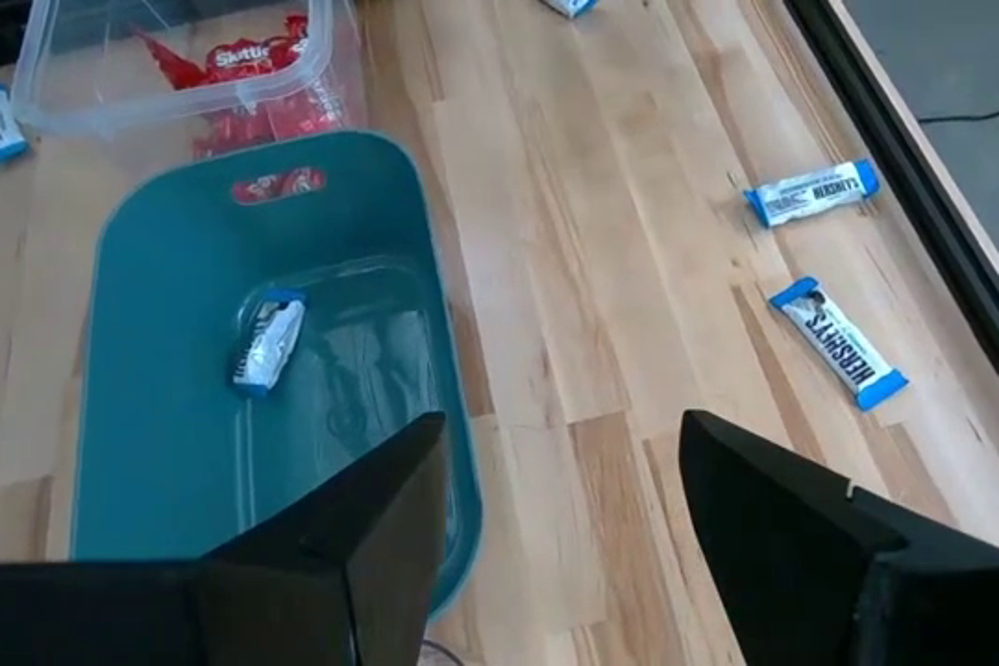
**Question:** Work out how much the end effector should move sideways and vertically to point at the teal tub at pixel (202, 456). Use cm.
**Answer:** Jog 20.8 centimetres left and 14.7 centimetres down.

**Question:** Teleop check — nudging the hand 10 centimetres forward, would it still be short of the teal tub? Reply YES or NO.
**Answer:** YES

